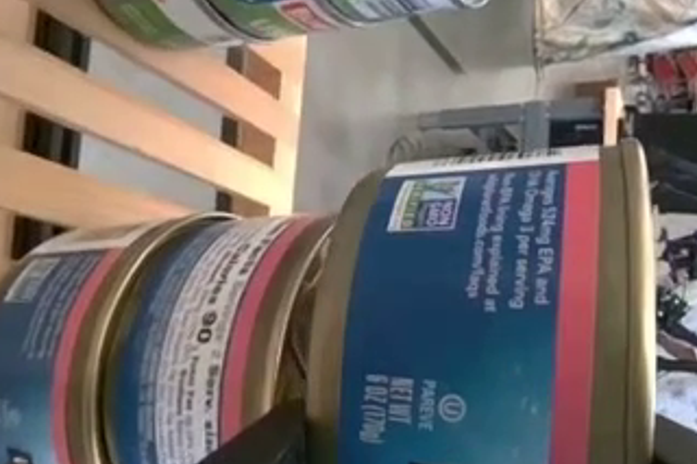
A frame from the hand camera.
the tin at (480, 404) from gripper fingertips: 2 cm.
